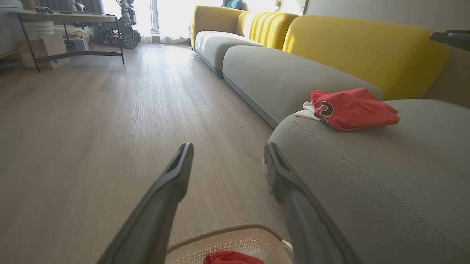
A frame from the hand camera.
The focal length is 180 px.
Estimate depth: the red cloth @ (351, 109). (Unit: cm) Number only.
46.6
